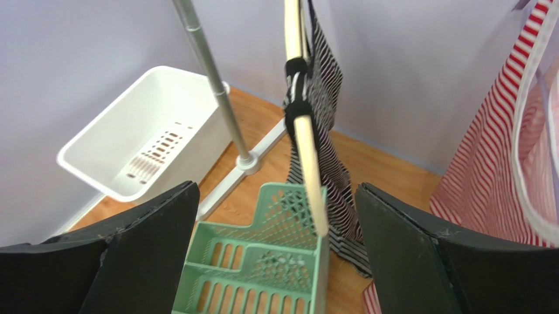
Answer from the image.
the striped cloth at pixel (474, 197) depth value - 13 inches
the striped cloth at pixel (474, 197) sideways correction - 10 inches right
